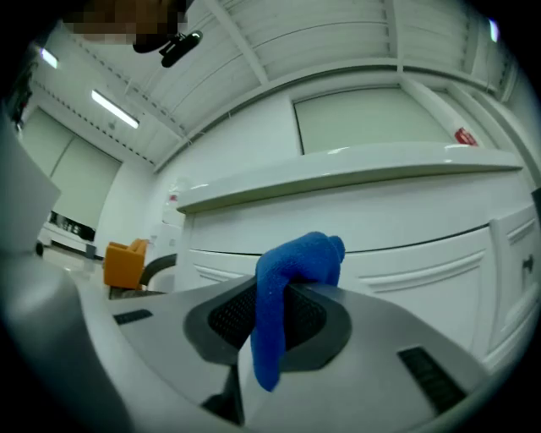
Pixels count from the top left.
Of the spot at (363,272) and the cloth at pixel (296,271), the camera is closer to the cloth at pixel (296,271).
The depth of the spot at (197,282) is 23 centimeters.
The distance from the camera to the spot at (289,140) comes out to 99 centimeters.
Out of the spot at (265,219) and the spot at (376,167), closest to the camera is the spot at (376,167).
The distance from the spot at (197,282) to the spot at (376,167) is 37 centimeters.
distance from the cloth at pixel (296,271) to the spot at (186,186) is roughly 135 centimeters
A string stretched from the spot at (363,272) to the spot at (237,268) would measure 18 centimeters.
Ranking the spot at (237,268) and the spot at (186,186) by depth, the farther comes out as the spot at (186,186).
